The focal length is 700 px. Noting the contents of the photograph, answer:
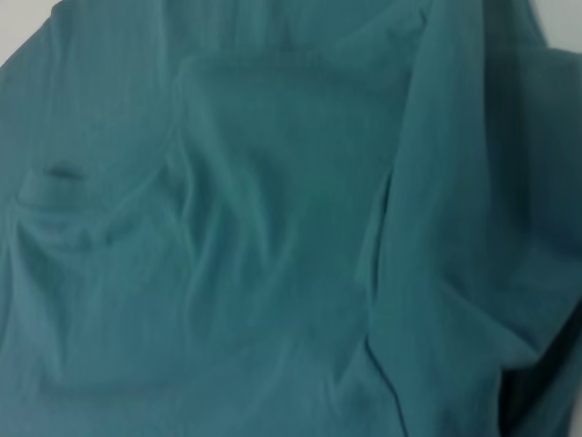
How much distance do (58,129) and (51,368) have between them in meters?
0.17

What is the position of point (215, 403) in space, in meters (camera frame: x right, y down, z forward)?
(-0.035, 0.086, 0.328)

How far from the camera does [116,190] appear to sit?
1.364 ft

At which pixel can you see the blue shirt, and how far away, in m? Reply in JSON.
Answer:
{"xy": [259, 239], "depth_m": 0.330}

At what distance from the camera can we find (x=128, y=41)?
45.9 centimetres

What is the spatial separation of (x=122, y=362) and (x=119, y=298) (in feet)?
0.12

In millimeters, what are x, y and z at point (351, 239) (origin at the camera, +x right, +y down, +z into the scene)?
(27, 9, 308)

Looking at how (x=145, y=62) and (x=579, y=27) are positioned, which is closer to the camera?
(x=579, y=27)

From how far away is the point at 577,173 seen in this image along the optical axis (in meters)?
0.26

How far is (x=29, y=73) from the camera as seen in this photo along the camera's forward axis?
55.7 centimetres

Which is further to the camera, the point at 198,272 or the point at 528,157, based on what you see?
the point at 198,272

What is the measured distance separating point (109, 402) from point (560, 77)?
273 millimetres

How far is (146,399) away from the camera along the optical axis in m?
0.36

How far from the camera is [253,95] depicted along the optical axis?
0.34m

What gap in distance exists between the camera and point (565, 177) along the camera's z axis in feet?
0.84

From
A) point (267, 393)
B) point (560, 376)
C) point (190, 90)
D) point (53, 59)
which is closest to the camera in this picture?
point (560, 376)

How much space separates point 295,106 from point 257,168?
0.03 metres

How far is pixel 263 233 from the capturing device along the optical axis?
329 mm
